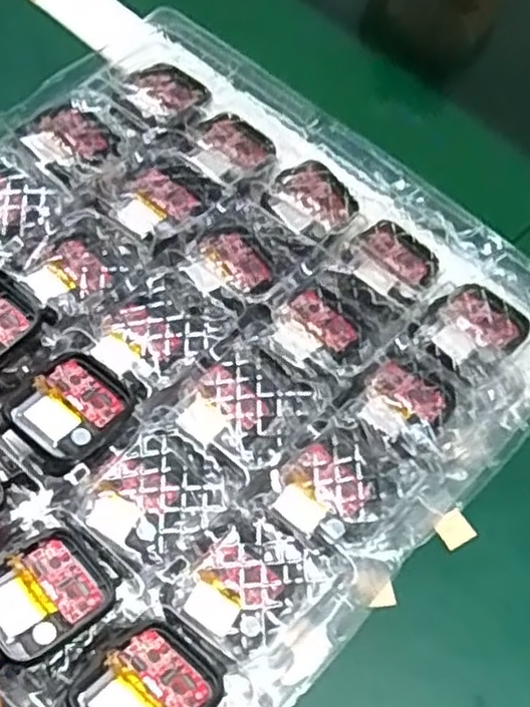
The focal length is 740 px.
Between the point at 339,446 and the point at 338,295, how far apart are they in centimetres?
7.5

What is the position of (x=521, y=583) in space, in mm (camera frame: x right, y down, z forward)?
(107, 100, 326)

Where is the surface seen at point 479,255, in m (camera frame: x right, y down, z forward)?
(0.093, -0.041, 0.359)

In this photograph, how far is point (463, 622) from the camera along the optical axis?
1.021 ft

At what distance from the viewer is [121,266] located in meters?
0.32

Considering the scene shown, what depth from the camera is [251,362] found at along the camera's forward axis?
0.992 feet

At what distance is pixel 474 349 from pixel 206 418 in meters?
0.13

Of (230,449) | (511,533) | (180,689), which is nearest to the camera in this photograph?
(180,689)

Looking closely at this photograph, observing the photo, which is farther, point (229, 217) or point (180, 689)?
point (229, 217)

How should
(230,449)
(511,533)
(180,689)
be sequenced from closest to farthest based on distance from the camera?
(180,689) → (230,449) → (511,533)

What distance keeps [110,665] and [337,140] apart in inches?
10.61

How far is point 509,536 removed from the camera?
13.31 inches

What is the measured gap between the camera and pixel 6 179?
0.34 meters

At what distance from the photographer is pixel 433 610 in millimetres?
312

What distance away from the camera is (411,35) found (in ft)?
3.91

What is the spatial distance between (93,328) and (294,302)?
3.40 inches

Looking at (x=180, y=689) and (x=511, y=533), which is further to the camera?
(x=511, y=533)

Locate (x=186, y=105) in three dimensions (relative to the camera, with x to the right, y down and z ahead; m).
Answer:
(-0.042, -0.122, 0.385)

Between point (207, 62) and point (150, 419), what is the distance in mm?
213

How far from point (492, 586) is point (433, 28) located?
1029 millimetres

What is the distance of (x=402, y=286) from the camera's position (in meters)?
0.35

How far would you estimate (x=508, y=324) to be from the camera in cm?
35.0
